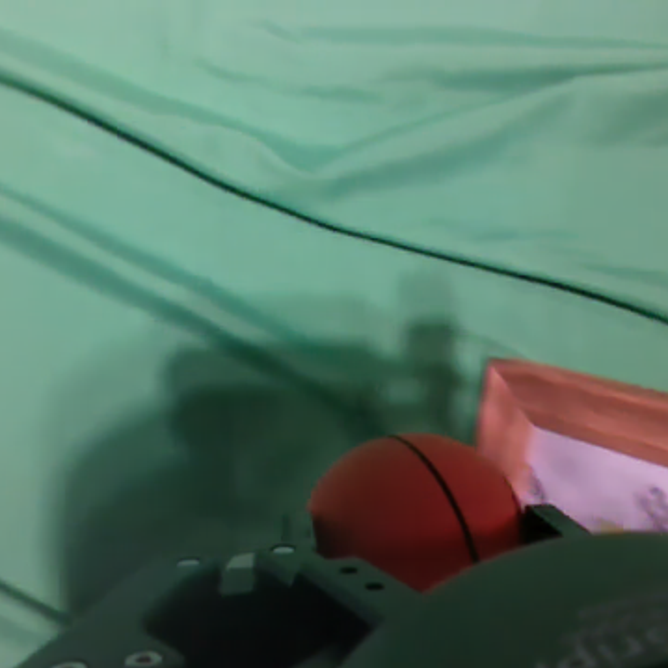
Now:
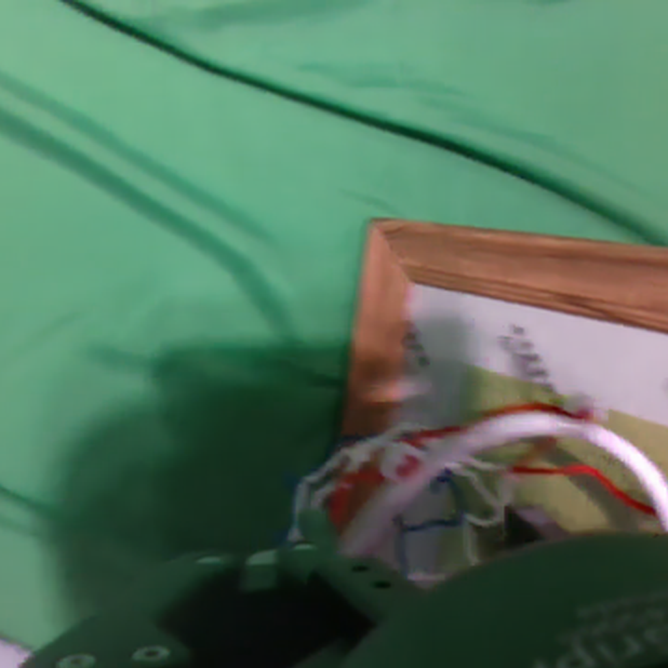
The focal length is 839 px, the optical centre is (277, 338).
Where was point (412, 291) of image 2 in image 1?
[534, 434]
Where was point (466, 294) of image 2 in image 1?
[596, 447]
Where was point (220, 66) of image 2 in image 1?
[341, 224]
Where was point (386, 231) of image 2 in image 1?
[507, 375]
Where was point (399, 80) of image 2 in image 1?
[513, 226]
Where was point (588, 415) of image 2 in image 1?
out of view
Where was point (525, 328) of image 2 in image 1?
[665, 490]
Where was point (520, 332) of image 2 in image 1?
[658, 493]
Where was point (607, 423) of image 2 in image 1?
out of view
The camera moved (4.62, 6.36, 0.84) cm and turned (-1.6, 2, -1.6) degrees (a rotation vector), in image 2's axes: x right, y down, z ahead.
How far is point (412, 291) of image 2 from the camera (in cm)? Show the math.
Same point in image 1: (534, 434)
Lens distortion: small
Corrected for the turn = (534, 434) rotated by (1.6, -2, 1.6) degrees = (499, 416)
Disparity in y = 416 - 291 = 125 px
Pixels from centre = 416 - 338 = 78 px
Depth = (focal length · move down - pixels from centre · move ahead) / disparity = (839 · 6.36 - 78 · 0.84) / 125 = (5336.04 - 65.52) / 125 = 5270.52 / 125 = 42.2 cm
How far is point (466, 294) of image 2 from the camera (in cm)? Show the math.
Same point in image 1: (596, 447)
Lens distortion: small
Corrected for the turn = (596, 447) rotated by (1.6, -2, 1.6) degrees = (559, 430)
Disparity in y = 430 - 294 = 136 px
Pixels from centre = 430 - 338 = 92 px
Depth = (focal length · move down - pixels from centre · move ahead) / disparity = (839 · 6.36 - 92 · 0.84) / 136 = (5336.04 - 77.28) / 136 = 5258.76 / 136 = 38.7 cm
